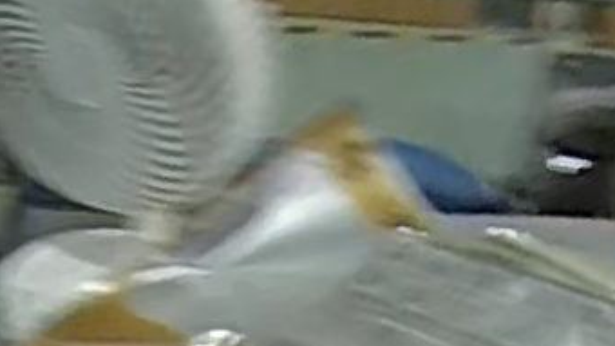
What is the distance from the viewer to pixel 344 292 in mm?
687

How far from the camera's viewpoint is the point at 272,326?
630 millimetres

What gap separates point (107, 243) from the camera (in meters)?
0.718

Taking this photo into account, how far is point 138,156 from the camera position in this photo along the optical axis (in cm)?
59.1

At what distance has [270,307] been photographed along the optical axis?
2.215ft

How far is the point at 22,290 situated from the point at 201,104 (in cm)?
19.3

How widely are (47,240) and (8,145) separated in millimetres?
114

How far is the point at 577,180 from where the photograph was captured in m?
1.512

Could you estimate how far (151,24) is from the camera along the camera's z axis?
1.787 feet

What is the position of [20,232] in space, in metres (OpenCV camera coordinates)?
(-0.165, 0.034, 0.701)

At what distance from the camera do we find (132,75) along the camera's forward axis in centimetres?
56.3

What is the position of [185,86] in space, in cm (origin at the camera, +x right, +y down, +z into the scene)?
(-5.5, -3.9, 56.1)

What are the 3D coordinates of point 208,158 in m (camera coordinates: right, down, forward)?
(-0.046, -0.007, 0.577)

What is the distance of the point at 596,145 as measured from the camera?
1.428m

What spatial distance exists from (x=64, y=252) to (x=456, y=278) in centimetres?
22.3
